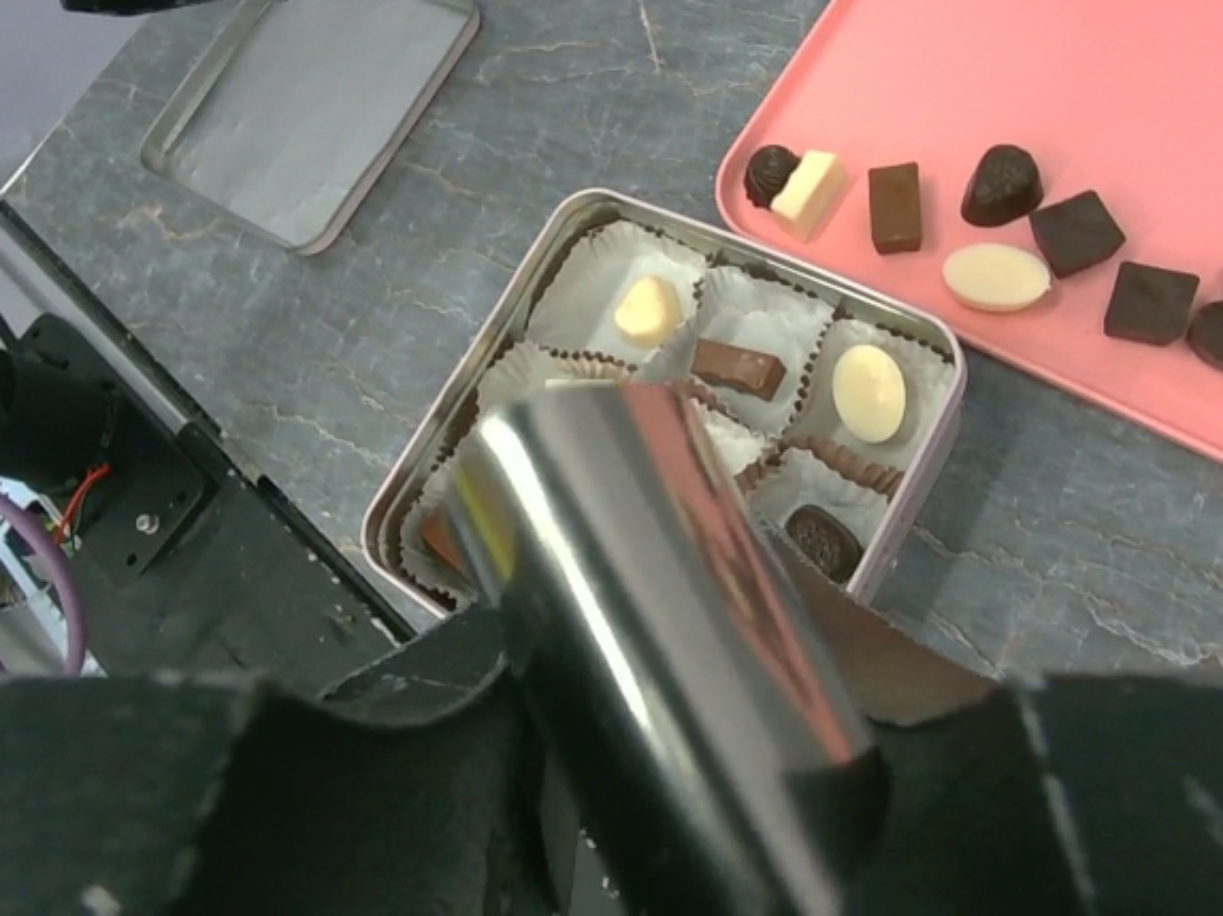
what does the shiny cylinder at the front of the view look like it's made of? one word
Metal
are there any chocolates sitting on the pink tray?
Yes, there are several chocolates on the pink tray.
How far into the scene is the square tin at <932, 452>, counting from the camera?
11.2 in
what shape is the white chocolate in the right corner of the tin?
It's oval.
